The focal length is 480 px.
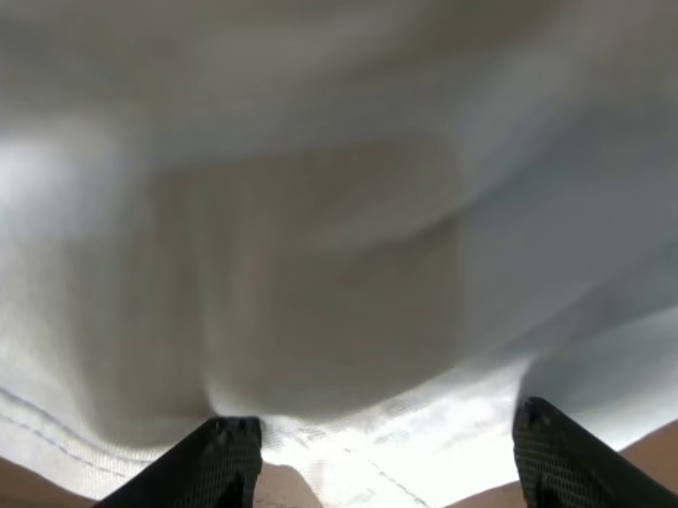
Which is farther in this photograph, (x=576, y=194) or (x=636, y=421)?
(x=636, y=421)

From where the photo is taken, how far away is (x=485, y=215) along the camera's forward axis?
78mm

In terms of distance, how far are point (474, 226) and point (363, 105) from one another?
0.090 ft

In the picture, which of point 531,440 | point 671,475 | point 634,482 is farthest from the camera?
point 671,475

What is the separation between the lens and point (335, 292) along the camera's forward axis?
87 mm

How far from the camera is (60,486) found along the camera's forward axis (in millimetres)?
117

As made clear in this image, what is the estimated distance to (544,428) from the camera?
77mm

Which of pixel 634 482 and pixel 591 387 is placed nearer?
pixel 634 482

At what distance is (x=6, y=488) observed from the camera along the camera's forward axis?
0.387 ft

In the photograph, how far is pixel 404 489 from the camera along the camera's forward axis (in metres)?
0.112

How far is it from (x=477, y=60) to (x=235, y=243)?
49 millimetres

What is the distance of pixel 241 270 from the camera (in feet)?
0.282

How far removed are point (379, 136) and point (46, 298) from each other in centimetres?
6.7

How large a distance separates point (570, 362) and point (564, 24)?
0.207ft

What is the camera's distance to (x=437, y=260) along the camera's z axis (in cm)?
8.3

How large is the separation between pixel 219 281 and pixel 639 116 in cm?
7.4

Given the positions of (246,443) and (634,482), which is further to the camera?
(246,443)

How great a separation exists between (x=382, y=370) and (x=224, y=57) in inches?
2.46

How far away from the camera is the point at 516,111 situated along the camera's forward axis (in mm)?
70

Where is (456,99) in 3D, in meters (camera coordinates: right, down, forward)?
(0.018, -0.023, 0.070)

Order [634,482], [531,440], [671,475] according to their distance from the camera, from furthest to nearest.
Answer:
[671,475] → [531,440] → [634,482]

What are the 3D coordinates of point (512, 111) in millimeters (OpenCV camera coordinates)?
(26, -22, 70)

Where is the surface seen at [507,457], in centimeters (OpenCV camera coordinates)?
(3.9, 4.7, 10.5)
